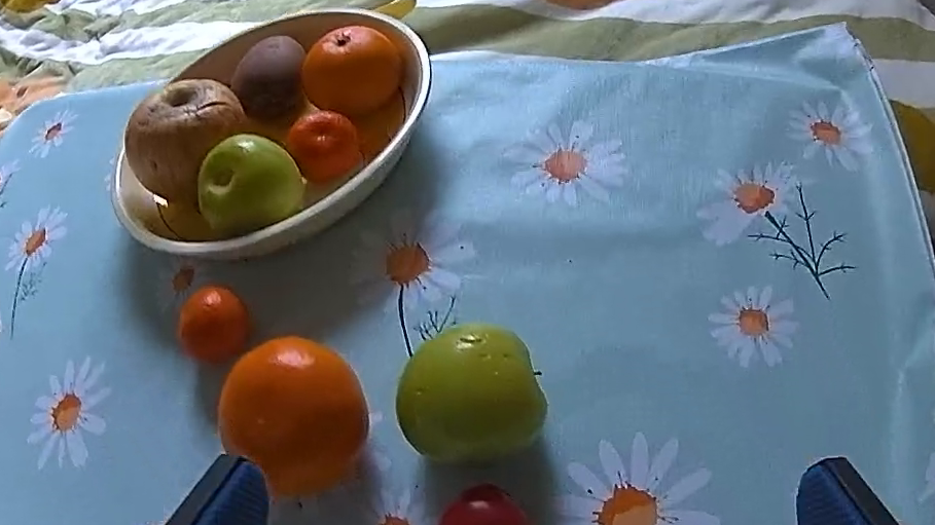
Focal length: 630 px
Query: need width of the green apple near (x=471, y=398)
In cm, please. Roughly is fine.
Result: 5 cm
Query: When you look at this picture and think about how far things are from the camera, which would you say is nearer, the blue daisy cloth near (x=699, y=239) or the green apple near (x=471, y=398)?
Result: the green apple
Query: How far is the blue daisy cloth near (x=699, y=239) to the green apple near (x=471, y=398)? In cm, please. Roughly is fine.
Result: 14 cm
